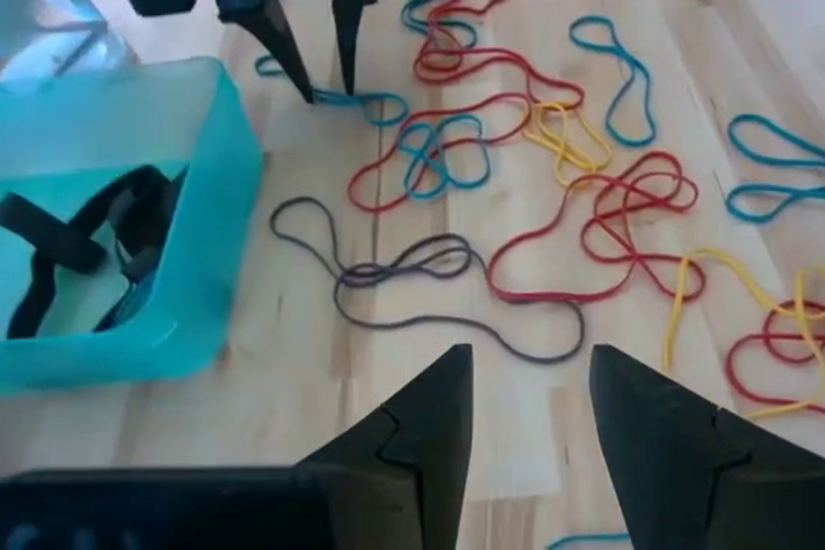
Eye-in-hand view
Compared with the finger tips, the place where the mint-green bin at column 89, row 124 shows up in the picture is higher.
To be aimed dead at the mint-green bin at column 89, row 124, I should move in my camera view up.
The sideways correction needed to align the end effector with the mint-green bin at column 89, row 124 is 28 cm left.
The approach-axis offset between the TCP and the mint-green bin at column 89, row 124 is 24 cm.
